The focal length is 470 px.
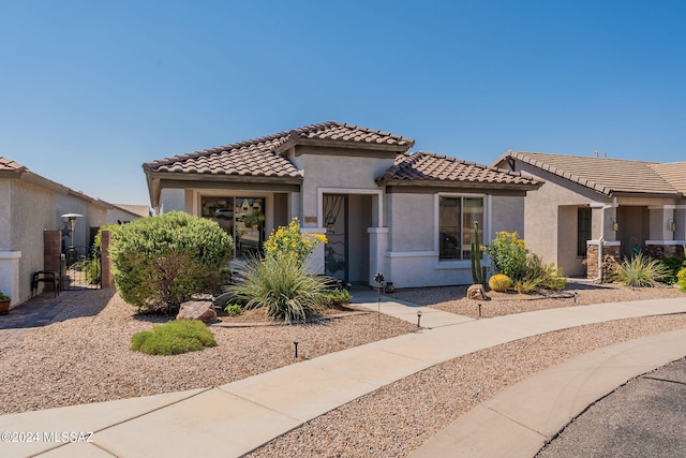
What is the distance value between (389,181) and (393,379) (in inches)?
309

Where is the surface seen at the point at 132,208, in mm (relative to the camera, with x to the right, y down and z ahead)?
(-24682, -2387, 55156)

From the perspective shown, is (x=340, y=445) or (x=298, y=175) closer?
(x=340, y=445)

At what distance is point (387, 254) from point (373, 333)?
17.1 feet

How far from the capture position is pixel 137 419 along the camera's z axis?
15.1 feet

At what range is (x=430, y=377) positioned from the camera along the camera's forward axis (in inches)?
239

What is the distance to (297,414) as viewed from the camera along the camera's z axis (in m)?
4.79

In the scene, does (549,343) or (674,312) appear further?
(674,312)

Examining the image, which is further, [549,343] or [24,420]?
[549,343]

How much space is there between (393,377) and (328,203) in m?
8.70

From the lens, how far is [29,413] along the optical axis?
472cm

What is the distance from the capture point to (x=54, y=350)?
22.9ft

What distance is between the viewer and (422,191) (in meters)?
13.7

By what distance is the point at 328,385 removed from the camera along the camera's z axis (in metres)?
5.69

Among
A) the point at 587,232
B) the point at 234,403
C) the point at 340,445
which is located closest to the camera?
the point at 340,445

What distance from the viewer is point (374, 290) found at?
44.6ft

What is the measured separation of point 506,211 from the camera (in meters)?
14.9

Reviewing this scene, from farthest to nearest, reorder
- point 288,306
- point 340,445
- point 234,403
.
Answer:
point 288,306
point 234,403
point 340,445

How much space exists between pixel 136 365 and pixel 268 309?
3400mm

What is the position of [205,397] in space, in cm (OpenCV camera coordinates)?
(-153, 187, 523)

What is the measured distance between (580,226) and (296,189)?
497 inches

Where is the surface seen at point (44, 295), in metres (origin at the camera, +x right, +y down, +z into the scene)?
(-8.19, 1.82, 12.91)

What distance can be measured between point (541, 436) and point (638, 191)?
1601cm
